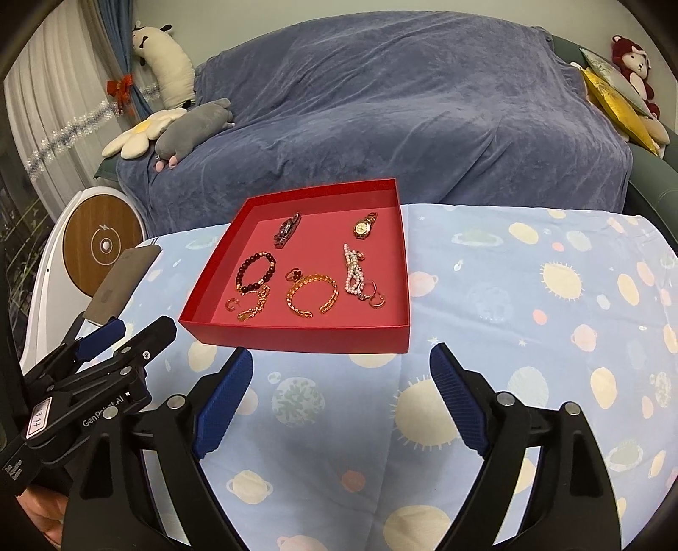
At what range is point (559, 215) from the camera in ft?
0.996

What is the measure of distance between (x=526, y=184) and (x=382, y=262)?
0.683m

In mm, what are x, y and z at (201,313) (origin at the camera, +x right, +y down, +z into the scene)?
(-167, 46, 283)

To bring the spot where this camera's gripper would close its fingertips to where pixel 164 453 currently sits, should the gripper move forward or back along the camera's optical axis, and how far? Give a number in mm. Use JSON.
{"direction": "back", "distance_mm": 86}

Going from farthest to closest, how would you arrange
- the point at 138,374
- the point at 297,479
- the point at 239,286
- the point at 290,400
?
1. the point at 239,286
2. the point at 290,400
3. the point at 297,479
4. the point at 138,374

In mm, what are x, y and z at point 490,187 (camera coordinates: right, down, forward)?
(464, -270, 674)

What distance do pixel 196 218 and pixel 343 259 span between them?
0.879 m

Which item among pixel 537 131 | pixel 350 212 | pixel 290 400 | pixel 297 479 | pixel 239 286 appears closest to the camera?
pixel 297 479

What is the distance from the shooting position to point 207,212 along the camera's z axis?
919 millimetres

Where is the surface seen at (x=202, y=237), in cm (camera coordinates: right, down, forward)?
(-25.8, -7.1, 44.1)

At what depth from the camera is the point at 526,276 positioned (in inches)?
9.85

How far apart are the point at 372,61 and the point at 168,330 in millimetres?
1187

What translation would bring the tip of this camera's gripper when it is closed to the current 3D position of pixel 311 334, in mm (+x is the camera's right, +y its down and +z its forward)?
(-25, 14, 89)

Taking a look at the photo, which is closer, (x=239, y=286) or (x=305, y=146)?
(x=239, y=286)

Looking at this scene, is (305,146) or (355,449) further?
(305,146)

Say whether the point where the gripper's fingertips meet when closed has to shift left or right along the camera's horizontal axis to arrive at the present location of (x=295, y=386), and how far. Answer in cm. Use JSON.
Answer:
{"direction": "left", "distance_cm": 4.3}

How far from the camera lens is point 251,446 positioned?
0.626 ft

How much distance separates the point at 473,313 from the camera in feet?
0.779

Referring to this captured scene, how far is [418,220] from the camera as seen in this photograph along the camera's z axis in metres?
0.348

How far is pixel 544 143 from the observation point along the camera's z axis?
0.553 meters

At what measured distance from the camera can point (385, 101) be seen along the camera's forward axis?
82.1 cm

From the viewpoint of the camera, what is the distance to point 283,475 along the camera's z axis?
0.556 feet

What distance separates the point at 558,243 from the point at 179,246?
2.136ft

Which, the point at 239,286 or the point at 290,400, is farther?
the point at 239,286

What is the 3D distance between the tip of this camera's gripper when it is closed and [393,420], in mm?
113

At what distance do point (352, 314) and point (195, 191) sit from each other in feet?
2.987

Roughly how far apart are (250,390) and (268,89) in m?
1.316
